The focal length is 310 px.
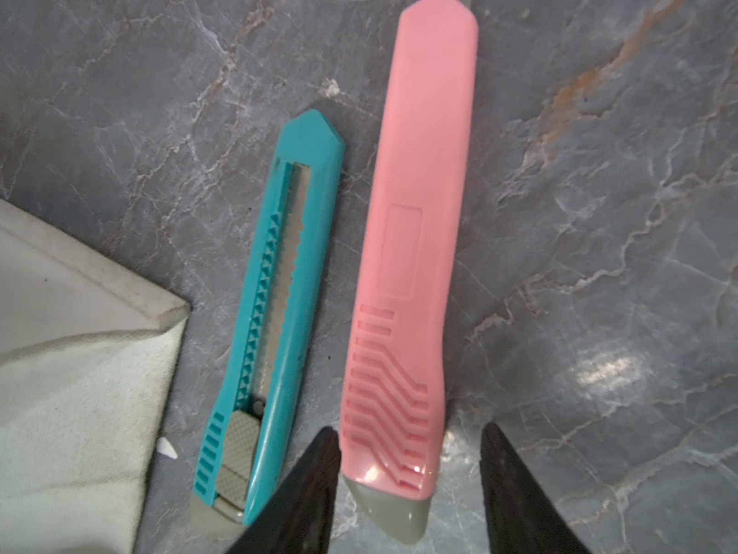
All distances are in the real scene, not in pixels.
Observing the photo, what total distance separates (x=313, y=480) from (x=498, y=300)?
70 millimetres

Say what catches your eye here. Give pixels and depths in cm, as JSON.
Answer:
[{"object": "teal art knife", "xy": [280, 288], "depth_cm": 11.9}]

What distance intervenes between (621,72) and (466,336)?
8.4 cm

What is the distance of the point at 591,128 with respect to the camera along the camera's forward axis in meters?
0.082

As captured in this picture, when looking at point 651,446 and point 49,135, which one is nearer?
point 651,446

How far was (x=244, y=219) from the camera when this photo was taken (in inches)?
5.01

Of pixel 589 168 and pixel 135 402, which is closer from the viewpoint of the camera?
pixel 589 168

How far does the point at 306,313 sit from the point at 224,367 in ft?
0.172

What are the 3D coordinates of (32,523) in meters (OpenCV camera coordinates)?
(-0.131, 0.090, 0.141)

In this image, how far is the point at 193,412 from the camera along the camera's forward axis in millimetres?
149

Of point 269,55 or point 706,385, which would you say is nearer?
point 706,385

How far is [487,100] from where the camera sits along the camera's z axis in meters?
0.091

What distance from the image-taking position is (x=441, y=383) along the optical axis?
0.309 feet

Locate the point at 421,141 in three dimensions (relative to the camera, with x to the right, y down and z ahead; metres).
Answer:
(0.016, -0.036, 0.088)

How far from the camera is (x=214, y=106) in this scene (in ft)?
0.412

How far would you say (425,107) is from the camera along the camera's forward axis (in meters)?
0.087

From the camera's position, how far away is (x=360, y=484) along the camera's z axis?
9.7 centimetres

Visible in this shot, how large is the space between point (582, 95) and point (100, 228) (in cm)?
19.7
